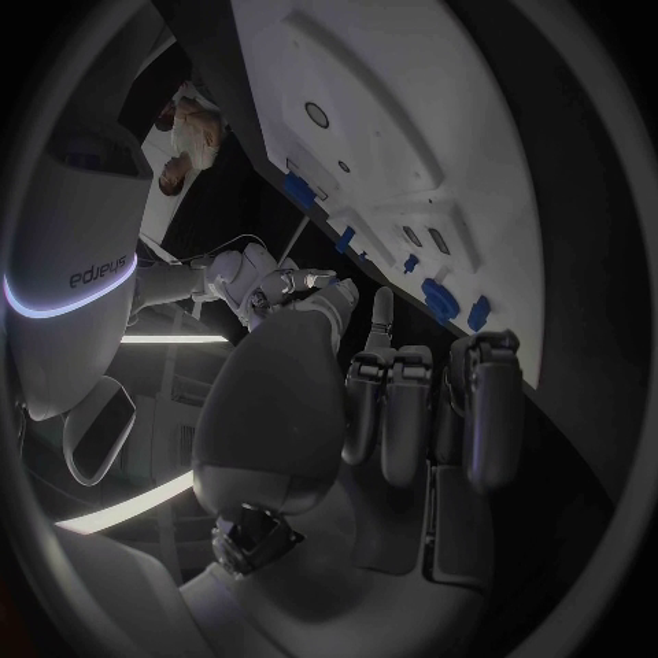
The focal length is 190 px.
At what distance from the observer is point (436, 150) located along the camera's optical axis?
0.072m

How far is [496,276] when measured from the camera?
10.4 cm

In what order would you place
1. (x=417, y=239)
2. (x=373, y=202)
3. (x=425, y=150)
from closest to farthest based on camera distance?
(x=425, y=150), (x=417, y=239), (x=373, y=202)

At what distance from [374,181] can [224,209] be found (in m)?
1.518

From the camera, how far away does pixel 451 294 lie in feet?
0.663

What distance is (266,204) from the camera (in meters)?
1.201

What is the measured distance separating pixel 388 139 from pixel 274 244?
1.437 m

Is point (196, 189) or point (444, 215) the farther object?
point (196, 189)

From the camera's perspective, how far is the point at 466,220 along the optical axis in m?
0.094

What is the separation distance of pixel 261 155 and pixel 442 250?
440mm

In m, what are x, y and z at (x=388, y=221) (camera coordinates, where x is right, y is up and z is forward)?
(0.058, 0.089, 0.174)

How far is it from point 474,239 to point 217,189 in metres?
1.649

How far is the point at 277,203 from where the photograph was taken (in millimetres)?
1222

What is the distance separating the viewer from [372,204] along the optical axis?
0.195 meters

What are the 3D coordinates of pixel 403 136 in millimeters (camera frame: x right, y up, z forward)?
(37, 80, 72)

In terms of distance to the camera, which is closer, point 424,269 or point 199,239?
point 424,269

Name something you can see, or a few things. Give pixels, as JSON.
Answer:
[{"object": "board", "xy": [411, 111]}]

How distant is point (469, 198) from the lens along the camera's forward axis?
0.258 feet
